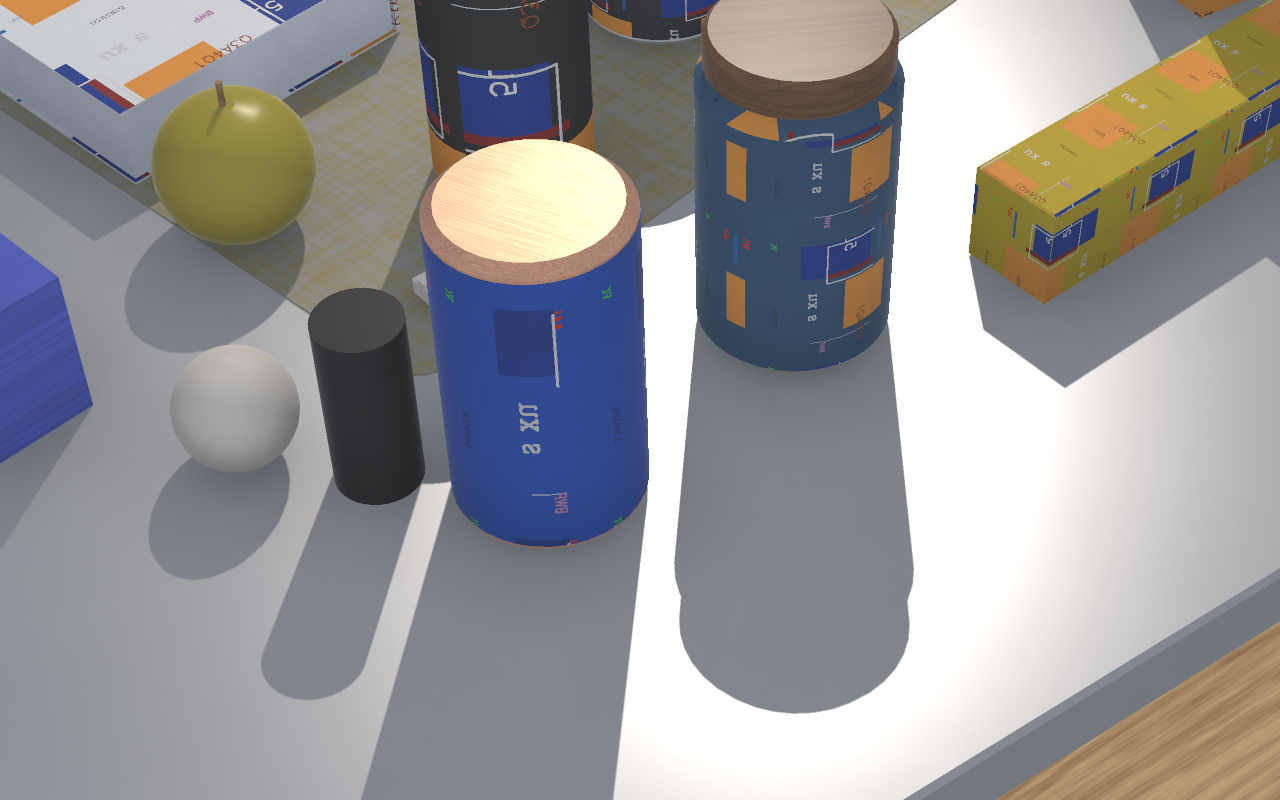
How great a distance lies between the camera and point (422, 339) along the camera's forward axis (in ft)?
2.64

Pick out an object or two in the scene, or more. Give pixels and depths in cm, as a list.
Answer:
- cylinder [367,395]: 71.4 cm
- can [539,340]: 66.4 cm

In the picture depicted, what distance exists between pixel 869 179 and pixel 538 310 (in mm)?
137

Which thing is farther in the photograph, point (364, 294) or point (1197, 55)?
point (1197, 55)

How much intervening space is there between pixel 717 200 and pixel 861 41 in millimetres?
72

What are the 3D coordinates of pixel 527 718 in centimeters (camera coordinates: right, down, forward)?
(-3.4, 9.7, 68.3)

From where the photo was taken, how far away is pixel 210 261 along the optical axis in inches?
33.10

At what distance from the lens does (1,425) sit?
75.9 centimetres

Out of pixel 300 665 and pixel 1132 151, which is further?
pixel 1132 151

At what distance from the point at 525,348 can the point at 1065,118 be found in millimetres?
260

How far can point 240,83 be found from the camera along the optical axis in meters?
0.89

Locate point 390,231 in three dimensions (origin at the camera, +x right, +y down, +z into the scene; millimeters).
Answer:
(-94, -63, 850)

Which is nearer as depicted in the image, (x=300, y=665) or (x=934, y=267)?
(x=300, y=665)

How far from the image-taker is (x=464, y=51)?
0.80 metres

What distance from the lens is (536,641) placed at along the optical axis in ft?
2.31

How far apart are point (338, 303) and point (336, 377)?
25 mm

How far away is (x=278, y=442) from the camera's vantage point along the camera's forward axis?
0.74 m

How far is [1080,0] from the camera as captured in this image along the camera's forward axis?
948 millimetres
